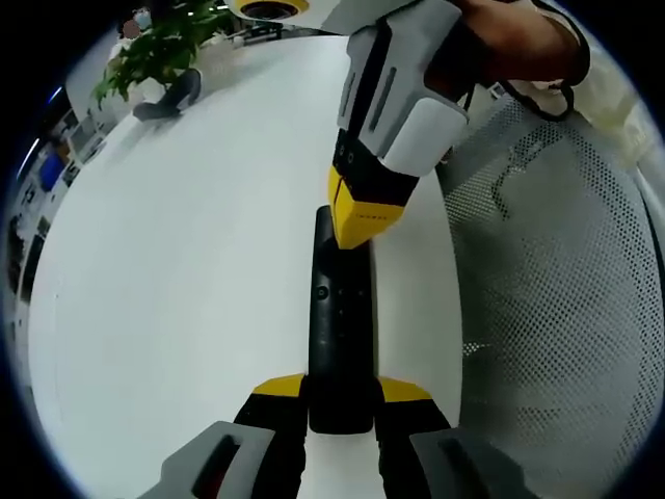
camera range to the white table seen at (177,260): 15.3 cm
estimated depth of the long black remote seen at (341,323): 12.8 cm
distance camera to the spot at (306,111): 23.9 cm
